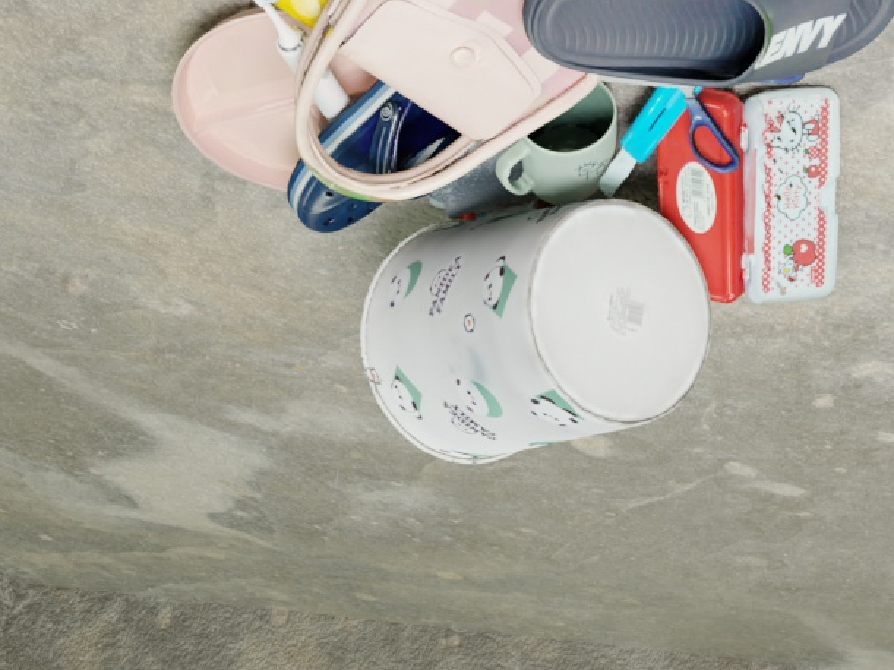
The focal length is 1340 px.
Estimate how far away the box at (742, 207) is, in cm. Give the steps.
Edges: (764, 90), (764, 302)
Real span: about 18.1 cm
Span in the image = 302 - 90 = 212 px
Distance = focal length * real span / span in the image = 1340 * 18.1 / 212 = 114.4 cm
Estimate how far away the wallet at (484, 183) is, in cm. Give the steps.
Edges: (428, 200), (527, 141)
Real span: about 10.8 cm
Span in the image = sqrt((527 - 428)^2 + (200 - 141)^2) = 115 px
Distance = focal length * real span / span in the image = 1340 * 10.8 / 115 = 125.8 cm
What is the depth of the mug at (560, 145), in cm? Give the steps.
Edges: (503, 187), (616, 106)
Real span: about 12.0 cm
Span in the image = sqrt((616 - 503)^2 + (187 - 106)^2) = 139 px
Distance = focal length * real span / span in the image = 1340 * 12.0 / 139 = 115.7 cm
